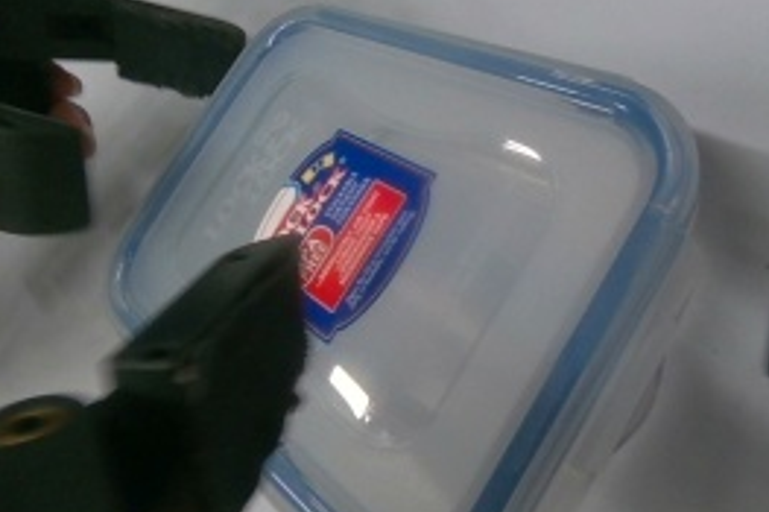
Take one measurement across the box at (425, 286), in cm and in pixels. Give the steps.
Actual span: about 12.7 cm
Opposite edges: (190, 131), (635, 424)
Span in pixels = sqrt((635 - 190)^2 + (424 - 131)^2) = 533 px
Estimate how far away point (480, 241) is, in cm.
10.7
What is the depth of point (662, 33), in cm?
16.9
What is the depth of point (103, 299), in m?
0.238
